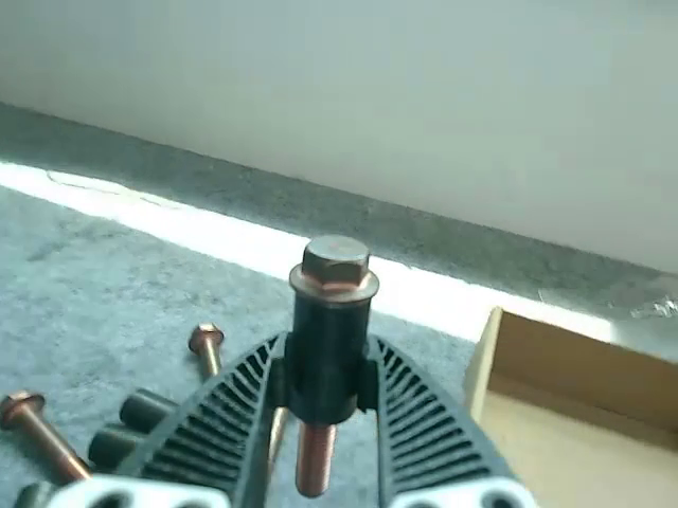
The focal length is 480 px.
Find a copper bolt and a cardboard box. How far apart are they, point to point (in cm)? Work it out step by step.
Copper bolt: at (206, 339), depth ≈ 27.6 cm
Cardboard box: at (577, 410), depth ≈ 28.0 cm
Offset across the image ≈ 22.0 cm
Depth offset = 28.0 − 27.6 = 0.4 cm
Distance = √(offset across the image² + depth offset²) = √(22.0² + 0.4²) = 22.0 cm
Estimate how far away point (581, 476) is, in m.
0.24
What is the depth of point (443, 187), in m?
0.47
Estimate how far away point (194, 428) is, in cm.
8.9
